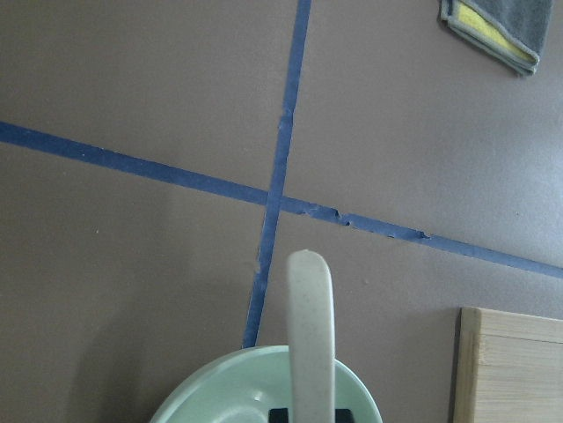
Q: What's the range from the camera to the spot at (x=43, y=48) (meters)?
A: I'd say 0.216 meters.
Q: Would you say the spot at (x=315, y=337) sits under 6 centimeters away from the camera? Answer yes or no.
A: No
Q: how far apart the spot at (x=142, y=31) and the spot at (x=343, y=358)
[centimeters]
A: roughly 24.2 centimeters
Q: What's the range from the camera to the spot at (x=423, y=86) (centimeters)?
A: 33.2 centimeters, roughly.
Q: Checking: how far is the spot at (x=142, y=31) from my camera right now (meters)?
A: Around 0.239 meters.
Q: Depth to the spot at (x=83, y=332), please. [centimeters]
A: Its depth is about 21.3 centimeters.
